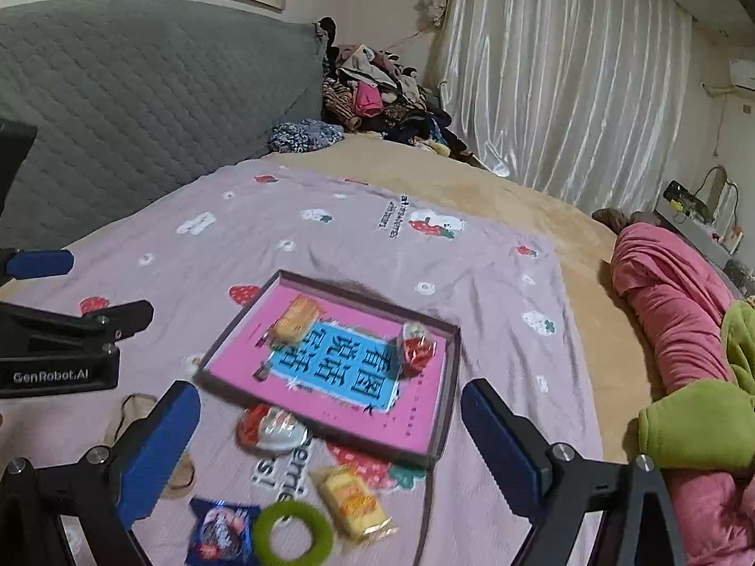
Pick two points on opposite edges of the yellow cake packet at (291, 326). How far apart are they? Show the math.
True span ≈ 8.7 cm
Endpoints: (275, 346), (313, 301)
Span in the image = √((313 − 275)² + (346 − 301)²) = 59 px
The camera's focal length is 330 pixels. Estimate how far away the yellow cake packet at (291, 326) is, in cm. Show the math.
Depth = focal length × true span ÷ span in the image = 330 × 8.7 ÷ 59 = 48.7 cm
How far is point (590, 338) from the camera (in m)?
0.542
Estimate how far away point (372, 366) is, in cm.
44.8
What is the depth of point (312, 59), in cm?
140.6
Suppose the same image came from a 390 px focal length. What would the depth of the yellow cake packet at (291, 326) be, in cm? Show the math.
Depth = focal length × true span ÷ span in the image = 390 × 8.7 ÷ 59 = 57.5 cm
